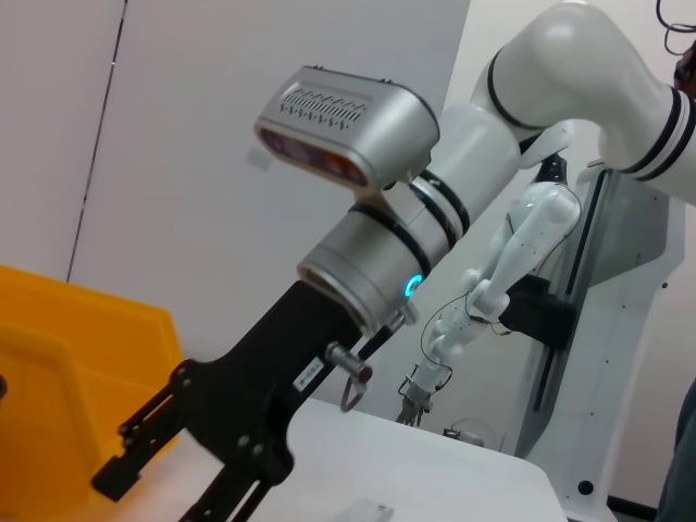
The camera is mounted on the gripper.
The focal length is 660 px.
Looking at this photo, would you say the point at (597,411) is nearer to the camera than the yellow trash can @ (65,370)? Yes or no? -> No
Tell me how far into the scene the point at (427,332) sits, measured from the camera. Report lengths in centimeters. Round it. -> ~216 cm
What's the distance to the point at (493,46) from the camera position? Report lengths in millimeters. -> ~2290 mm
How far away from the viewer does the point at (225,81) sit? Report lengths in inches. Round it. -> ~32 in
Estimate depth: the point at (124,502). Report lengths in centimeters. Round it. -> ~45 cm
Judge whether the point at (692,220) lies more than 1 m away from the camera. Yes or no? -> Yes
